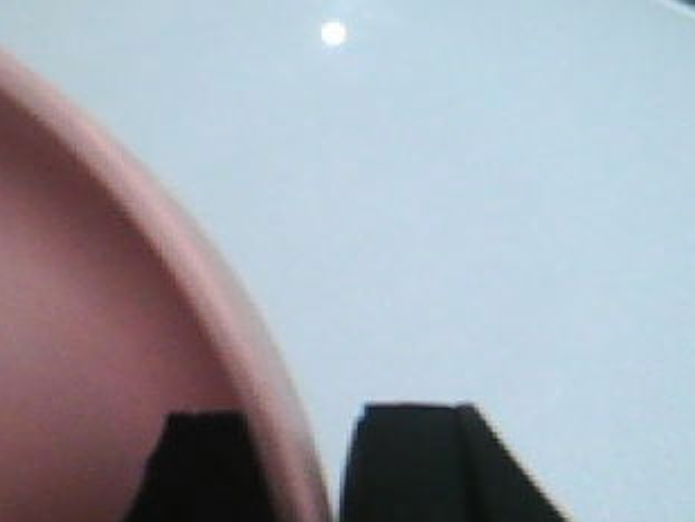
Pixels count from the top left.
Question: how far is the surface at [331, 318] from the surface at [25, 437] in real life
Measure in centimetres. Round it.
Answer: 32 centimetres

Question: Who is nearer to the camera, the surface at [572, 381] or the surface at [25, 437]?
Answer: the surface at [25, 437]

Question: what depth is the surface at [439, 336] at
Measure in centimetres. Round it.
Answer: 47 centimetres

